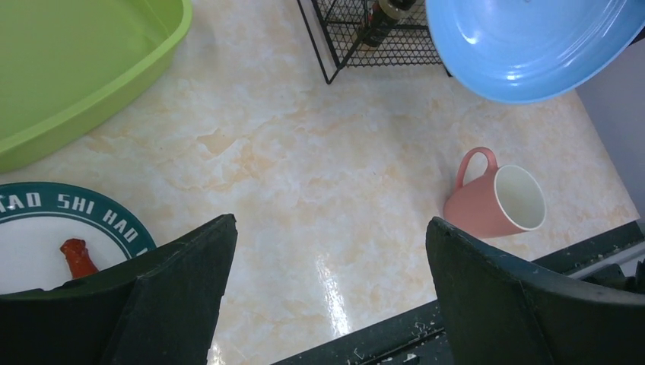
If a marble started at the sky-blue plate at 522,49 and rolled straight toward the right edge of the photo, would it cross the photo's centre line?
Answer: no
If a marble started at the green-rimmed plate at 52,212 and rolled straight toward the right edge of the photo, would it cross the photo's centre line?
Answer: yes
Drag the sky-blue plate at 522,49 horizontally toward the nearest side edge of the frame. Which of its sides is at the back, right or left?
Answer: left
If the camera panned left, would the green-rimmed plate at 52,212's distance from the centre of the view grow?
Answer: no
